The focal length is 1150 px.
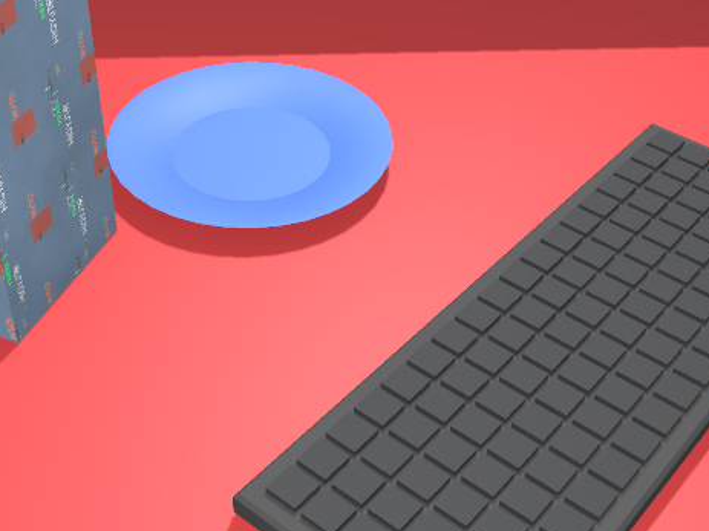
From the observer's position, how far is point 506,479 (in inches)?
18.80

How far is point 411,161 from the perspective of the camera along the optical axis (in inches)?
26.35

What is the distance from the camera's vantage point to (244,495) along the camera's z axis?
471 millimetres

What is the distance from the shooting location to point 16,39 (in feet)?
1.568

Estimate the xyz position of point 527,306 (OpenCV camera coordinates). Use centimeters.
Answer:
(8.3, 2.0, 55.6)

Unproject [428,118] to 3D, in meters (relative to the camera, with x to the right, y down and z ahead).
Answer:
(0.045, -0.090, 0.703)

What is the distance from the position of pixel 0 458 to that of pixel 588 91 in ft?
1.404

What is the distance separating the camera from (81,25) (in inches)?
20.61

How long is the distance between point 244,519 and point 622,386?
0.178 metres

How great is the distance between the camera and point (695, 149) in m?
0.659

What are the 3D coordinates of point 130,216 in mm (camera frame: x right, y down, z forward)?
(-121, -27, 623)

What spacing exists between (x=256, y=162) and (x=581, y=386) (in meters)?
0.238

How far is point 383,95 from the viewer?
28.35 inches

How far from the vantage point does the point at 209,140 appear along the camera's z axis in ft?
2.203

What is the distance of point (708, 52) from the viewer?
772 mm
